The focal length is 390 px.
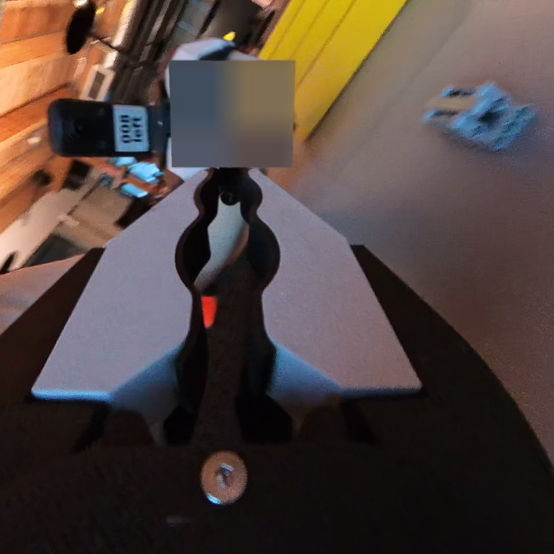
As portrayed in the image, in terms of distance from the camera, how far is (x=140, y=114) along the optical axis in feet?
1.003

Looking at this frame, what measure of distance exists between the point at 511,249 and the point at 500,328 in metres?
0.034

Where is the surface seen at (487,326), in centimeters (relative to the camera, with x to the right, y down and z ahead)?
(8.0, 1.6, 17.1)

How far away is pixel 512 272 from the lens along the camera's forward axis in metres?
0.170

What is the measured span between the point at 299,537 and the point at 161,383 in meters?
0.032

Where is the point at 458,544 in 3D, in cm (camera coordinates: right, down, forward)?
(1.9, 2.9, 5.4)

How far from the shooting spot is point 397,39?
0.381 metres

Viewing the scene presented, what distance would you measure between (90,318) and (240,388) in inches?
9.20

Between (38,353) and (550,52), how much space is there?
253 millimetres

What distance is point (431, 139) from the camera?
256 millimetres

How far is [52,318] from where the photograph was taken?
7.5cm

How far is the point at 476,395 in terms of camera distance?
2.85 inches

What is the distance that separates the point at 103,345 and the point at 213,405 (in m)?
0.266

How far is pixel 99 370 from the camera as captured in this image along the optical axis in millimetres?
68

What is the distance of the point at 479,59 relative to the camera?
0.245m

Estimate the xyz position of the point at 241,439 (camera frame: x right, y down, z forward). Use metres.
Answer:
(-0.026, 0.096, 0.267)

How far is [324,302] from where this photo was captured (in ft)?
0.276
